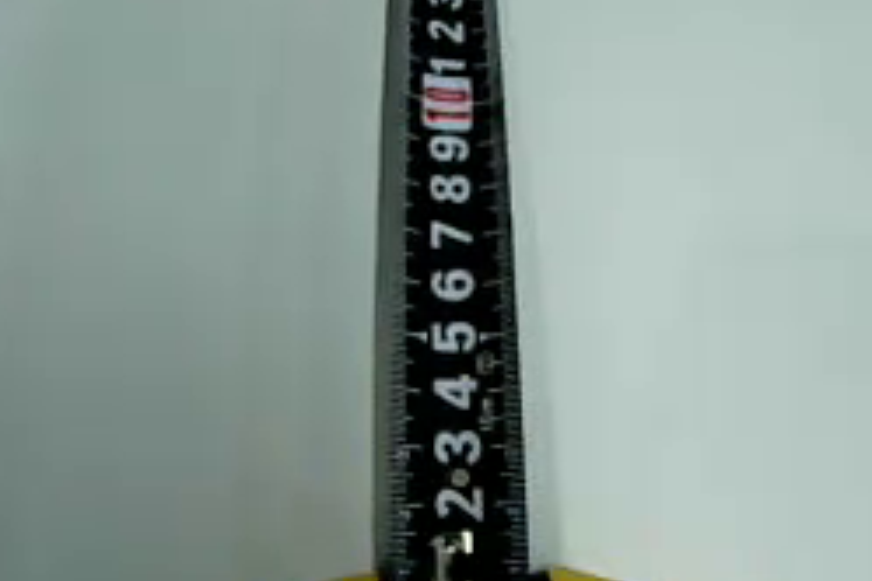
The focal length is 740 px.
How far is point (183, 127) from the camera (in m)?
0.163
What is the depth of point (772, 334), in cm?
13.9
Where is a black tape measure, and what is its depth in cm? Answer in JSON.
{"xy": [450, 505], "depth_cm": 10.9}
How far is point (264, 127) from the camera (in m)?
0.162
